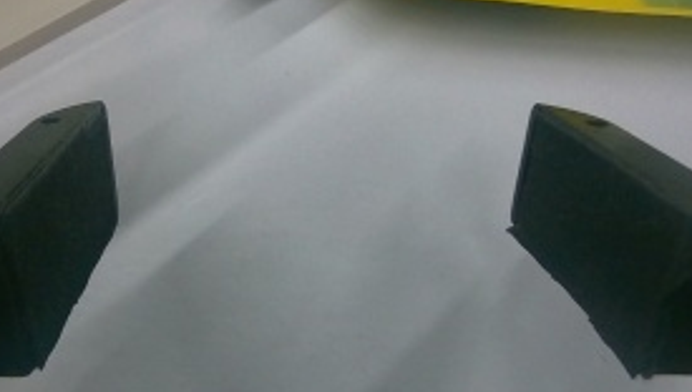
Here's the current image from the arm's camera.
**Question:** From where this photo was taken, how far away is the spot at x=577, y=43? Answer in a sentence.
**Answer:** I'd say 14.6 centimeters.

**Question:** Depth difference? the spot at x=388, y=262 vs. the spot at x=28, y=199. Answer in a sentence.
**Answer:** That's about 4.5 centimeters.

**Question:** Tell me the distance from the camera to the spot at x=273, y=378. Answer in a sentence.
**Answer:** Its depth is about 10.0 centimeters.

